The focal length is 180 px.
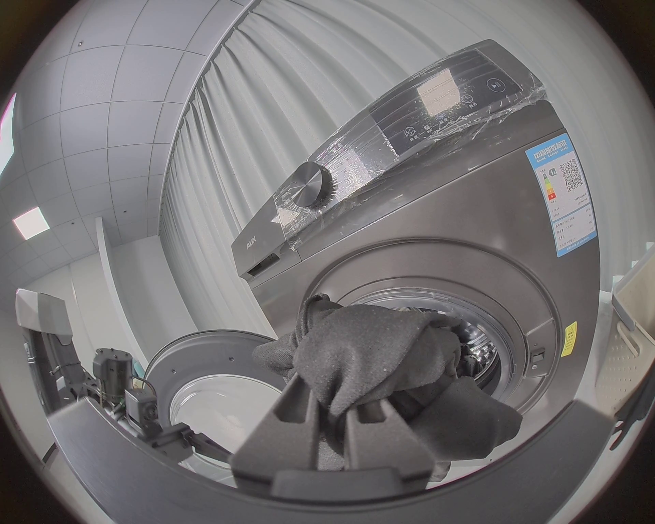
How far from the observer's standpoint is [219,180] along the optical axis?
1.174 m

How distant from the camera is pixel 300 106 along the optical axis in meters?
0.692

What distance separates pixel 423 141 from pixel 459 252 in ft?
0.385

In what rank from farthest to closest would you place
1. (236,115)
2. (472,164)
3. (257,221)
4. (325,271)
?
(236,115) > (257,221) > (325,271) > (472,164)

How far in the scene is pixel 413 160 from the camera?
14.9cm

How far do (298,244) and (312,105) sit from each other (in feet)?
2.663

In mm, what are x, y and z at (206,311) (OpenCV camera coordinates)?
(-1736, 716, 2198)

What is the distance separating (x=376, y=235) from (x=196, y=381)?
40.5 cm

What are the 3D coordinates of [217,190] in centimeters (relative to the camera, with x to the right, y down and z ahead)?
(-88.1, -56.7, 122.6)

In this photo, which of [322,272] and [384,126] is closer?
[384,126]

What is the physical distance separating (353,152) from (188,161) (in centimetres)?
229.2

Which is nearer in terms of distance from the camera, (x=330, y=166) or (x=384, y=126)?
(x=384, y=126)

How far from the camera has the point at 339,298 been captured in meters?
0.277

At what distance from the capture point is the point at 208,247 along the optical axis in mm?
1584

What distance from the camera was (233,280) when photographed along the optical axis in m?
1.439

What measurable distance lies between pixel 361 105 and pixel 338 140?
62.3cm

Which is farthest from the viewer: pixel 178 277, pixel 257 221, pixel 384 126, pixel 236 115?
pixel 178 277

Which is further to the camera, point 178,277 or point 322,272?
point 178,277

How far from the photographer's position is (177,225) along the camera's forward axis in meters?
2.153

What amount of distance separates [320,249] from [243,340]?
0.231 m

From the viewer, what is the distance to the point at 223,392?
26.3 cm

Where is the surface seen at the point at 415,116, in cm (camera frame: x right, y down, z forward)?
(8.5, -14.2, 13.2)

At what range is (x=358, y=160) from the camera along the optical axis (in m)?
0.179
